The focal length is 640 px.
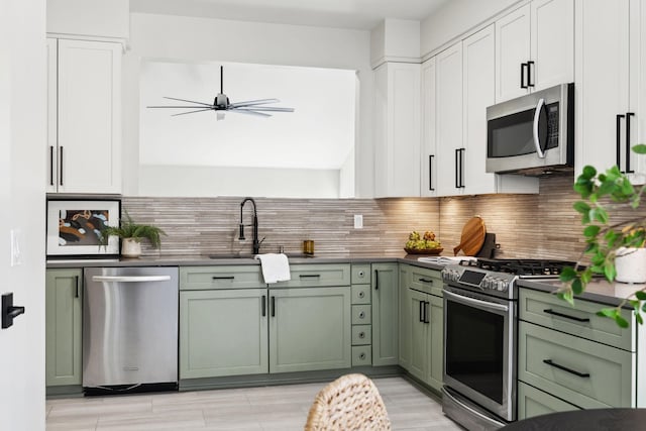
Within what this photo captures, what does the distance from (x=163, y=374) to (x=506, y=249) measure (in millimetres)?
2448

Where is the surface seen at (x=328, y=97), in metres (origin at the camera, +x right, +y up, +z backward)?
(0.07, 1.51, -8.24)

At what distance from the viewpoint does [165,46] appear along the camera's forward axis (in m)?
4.79

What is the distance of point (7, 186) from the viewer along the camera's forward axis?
180 cm

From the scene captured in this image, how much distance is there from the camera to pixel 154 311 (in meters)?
4.23

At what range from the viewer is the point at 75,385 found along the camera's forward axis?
420cm

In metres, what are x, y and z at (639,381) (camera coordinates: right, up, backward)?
(1.17, -0.61, -2.38)

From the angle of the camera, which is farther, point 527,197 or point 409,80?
point 409,80

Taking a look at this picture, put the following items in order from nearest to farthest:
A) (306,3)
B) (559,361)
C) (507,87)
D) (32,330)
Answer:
(32,330)
(559,361)
(507,87)
(306,3)

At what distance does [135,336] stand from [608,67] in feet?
10.5

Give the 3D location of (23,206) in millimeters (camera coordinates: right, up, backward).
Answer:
(-908, 28, -1951)

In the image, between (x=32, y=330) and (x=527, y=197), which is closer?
(x=32, y=330)

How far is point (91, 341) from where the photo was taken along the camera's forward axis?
4.17 meters

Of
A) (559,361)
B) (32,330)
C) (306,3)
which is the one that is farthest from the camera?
(306,3)

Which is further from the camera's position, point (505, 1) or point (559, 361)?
point (505, 1)

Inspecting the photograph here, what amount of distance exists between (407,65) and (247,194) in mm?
5221

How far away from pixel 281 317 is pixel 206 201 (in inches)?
43.7

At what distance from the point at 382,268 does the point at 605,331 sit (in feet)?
7.37

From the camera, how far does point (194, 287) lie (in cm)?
432

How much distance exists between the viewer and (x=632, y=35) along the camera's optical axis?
280 cm

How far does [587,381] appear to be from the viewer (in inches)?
104

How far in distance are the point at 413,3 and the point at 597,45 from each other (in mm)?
1801

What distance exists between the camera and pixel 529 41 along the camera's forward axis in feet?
11.7
